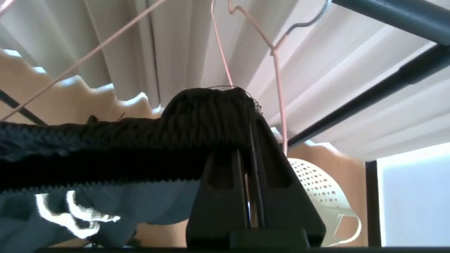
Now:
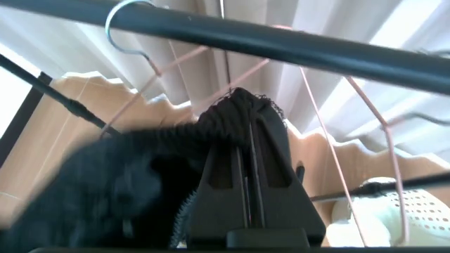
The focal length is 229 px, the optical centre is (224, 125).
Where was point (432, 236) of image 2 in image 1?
[325, 208]
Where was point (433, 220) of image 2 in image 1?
[325, 194]
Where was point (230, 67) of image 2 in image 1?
[156, 46]
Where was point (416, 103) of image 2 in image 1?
[316, 94]
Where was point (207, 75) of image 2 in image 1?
[130, 54]
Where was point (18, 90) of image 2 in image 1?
out of view
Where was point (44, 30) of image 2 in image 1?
out of view
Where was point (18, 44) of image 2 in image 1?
out of view
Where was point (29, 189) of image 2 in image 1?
out of view
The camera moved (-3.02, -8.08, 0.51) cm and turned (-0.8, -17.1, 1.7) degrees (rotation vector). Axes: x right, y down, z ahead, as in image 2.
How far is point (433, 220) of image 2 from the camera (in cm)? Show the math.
Same point in image 1: (325, 194)
Lens distortion: small
With the camera's turn undone = (325, 194) rotated by (0.8, 17.1, -1.7) degrees = (424, 200)
Parallax in y = 200 - 220 = -20 px
Pixels from centre = 200 - 125 = 75 px
Depth = (focal length * move down - pixels from centre * move ahead) / parallax = (229 * (-8.08) - 75 * 0.51) / (-20) = (-1850.32 - 38.25) / (-20) = -1888.57 / (-20) = 94.4 cm
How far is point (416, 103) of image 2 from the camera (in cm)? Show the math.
Same point in image 1: (316, 94)
Lens distortion: small
With the camera's turn undone = (316, 94) rotated by (0.8, 17.1, -1.7) degrees = (408, 80)
Parallax in y = 80 - 103 = -23 px
Pixels from centre = 80 - 125 = -45 px
Depth = (focal length * move down - pixels from centre * move ahead) / parallax = (229 * (-8.08) - (-45) * 0.51) / (-23) = (-1850.32 - (-22.95)) / (-23) = -1827.37 / (-23) = 79.5 cm
